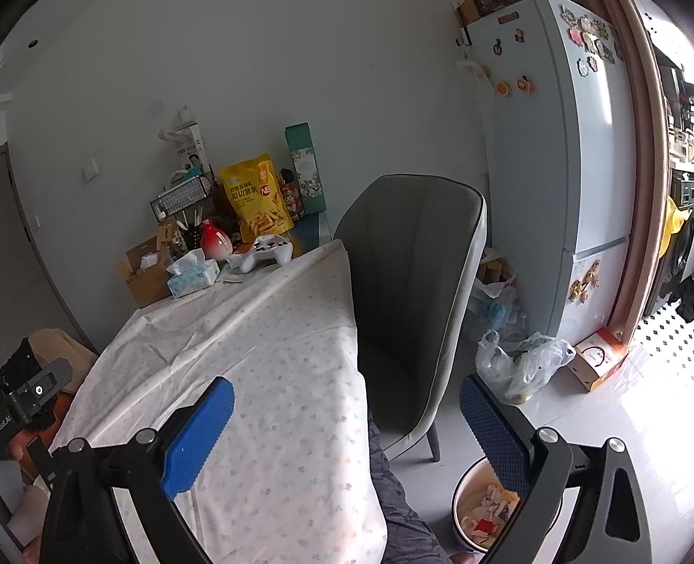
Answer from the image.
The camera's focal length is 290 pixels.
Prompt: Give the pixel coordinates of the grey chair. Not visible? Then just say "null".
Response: column 419, row 275

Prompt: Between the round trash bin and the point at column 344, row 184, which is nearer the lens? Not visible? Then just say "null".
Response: The round trash bin.

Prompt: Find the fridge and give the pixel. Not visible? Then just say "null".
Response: column 549, row 154

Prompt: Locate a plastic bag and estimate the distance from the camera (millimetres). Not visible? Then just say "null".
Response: column 517, row 363, 914 mm

